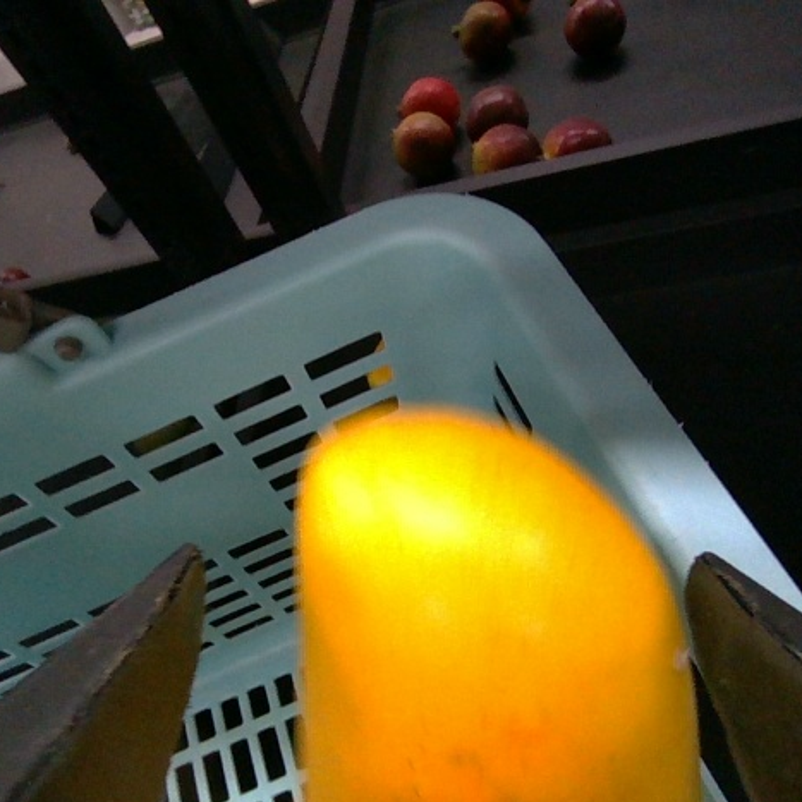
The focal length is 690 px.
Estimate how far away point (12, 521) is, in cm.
21.4
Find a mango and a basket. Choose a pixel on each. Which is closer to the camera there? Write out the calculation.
Mango: at (492, 636), depth ≈ 8.8 cm
Basket: at (267, 325), depth ≈ 19.3 cm
Comparison: 8.8 < 19.3
Closer: mango
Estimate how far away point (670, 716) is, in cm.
9.2
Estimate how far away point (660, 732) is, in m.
0.091
